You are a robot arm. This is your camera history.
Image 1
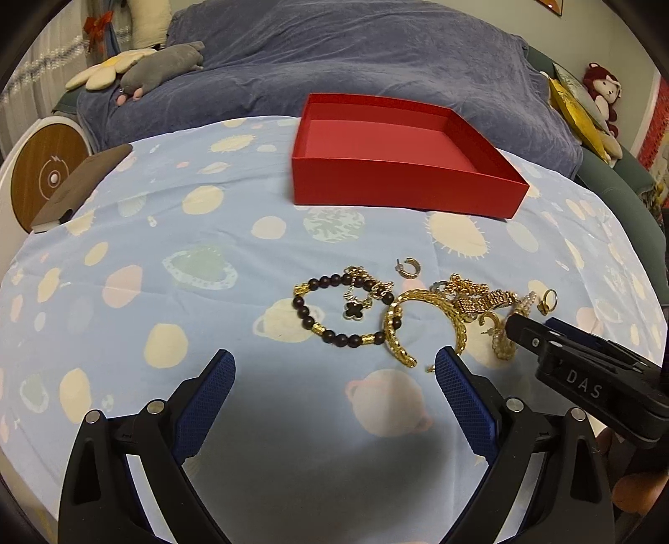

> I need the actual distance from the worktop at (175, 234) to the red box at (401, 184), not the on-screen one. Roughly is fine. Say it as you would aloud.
Twenty-one centimetres
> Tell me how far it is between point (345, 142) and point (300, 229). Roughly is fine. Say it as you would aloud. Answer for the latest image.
Nineteen centimetres
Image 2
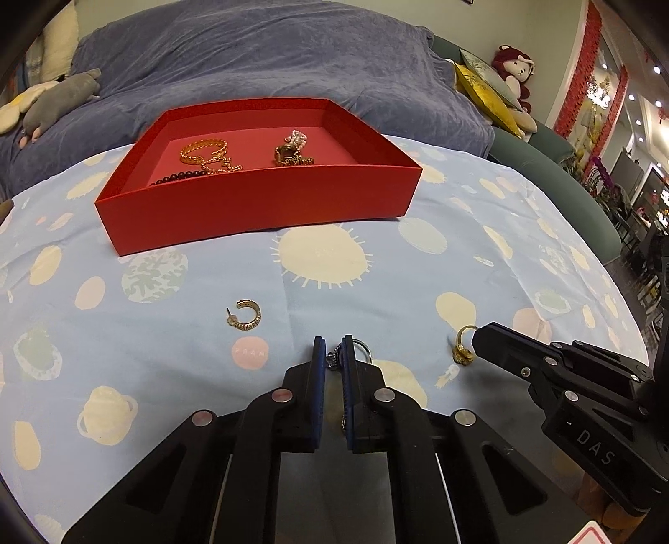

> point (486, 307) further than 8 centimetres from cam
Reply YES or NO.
YES
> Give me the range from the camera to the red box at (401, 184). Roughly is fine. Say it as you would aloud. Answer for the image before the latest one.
Twenty-one centimetres
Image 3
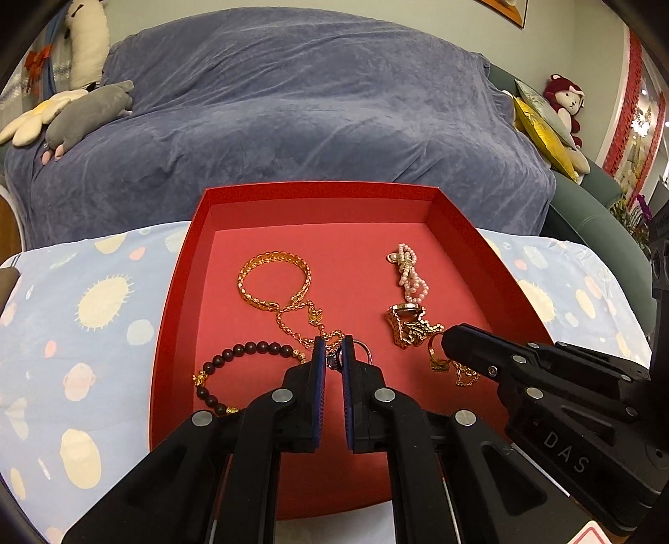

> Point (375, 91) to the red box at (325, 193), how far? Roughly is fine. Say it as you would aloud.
Eighty-nine centimetres
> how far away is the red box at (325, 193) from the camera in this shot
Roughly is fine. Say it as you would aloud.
Twenty-four centimetres
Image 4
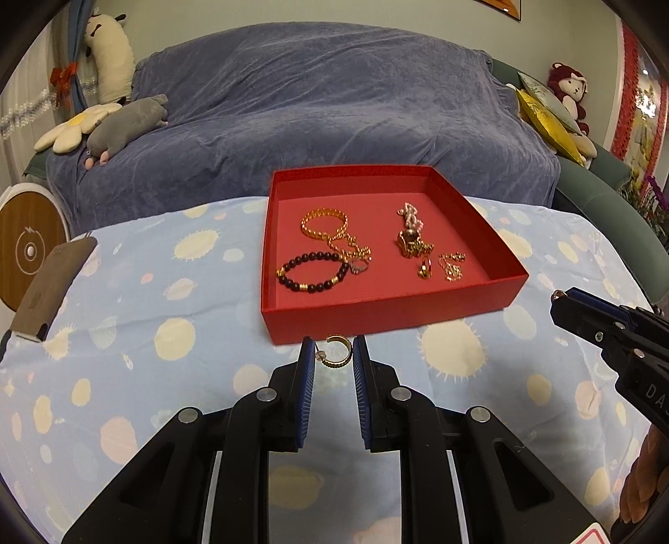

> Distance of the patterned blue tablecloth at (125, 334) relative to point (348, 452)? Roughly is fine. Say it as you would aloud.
Twenty-four centimetres
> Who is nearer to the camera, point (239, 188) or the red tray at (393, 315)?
The red tray at (393, 315)
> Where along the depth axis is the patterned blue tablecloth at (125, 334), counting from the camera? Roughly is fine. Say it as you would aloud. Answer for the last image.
Twenty centimetres
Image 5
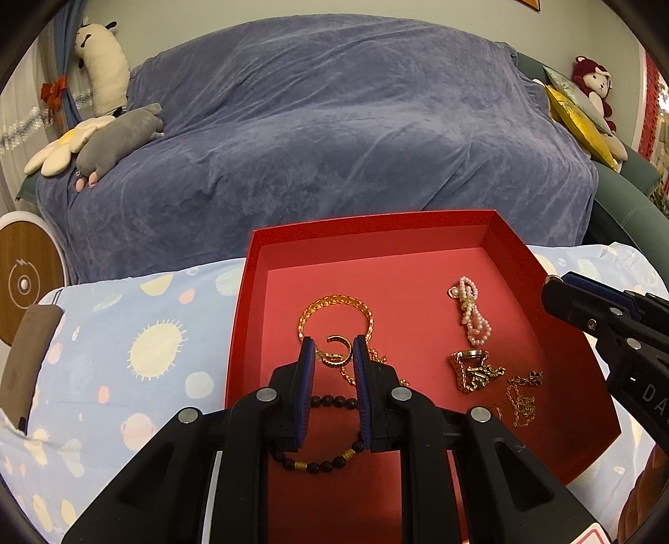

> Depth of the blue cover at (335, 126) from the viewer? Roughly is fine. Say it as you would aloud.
Fifty-nine centimetres
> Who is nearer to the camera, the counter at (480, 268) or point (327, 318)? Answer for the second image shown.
Point (327, 318)
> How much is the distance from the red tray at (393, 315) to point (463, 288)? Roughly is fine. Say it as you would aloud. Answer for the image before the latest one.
Six centimetres
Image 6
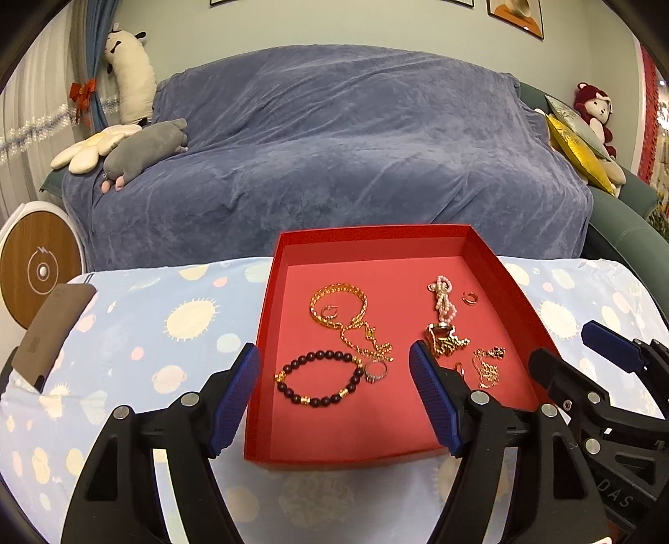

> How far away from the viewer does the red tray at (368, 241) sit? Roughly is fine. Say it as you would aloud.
Thirty-one centimetres
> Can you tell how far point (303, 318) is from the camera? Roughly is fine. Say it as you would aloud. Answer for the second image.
Fourteen centimetres
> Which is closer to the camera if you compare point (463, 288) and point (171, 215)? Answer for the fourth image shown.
Point (463, 288)
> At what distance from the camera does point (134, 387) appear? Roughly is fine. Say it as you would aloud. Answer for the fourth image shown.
Seventeen centimetres
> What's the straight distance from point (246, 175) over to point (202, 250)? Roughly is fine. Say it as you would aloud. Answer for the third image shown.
Forty-eight centimetres
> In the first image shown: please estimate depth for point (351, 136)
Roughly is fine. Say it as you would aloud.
Thirty-three centimetres
